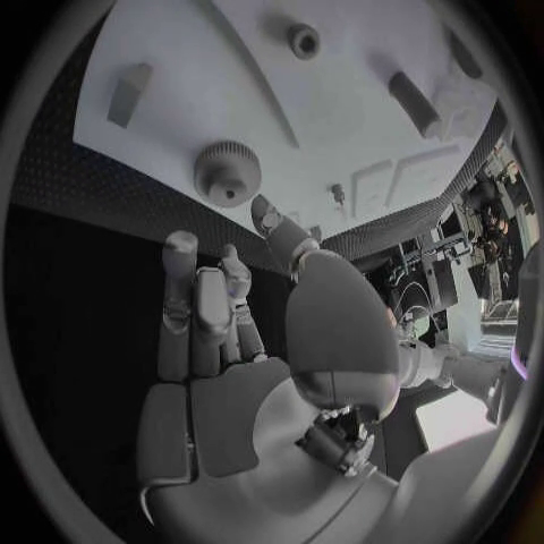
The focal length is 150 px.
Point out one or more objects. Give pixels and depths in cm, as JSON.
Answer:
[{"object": "toothed wheel", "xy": [227, 172], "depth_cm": 10.8}]

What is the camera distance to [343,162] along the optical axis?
0.133 meters

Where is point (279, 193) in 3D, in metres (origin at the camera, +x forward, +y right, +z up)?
(0.170, 0.014, 0.073)

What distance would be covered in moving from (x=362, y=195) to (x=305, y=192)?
85mm

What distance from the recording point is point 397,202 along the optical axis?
0.210m

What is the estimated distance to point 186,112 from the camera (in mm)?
71

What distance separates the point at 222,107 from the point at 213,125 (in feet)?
0.044

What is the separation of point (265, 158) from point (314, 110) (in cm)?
5.5

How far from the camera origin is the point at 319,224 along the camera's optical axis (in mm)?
263

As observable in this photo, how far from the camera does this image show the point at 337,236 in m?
0.343

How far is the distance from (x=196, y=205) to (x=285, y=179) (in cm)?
10.5

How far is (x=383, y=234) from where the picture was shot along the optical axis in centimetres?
37.9

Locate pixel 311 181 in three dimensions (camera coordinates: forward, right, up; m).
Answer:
(0.159, 0.050, 0.082)

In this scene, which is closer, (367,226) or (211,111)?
(211,111)

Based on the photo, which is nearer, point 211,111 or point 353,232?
point 211,111

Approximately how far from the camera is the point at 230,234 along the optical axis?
246 mm

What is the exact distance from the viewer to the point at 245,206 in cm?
18.2

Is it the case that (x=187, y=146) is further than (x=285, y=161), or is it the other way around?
(x=285, y=161)
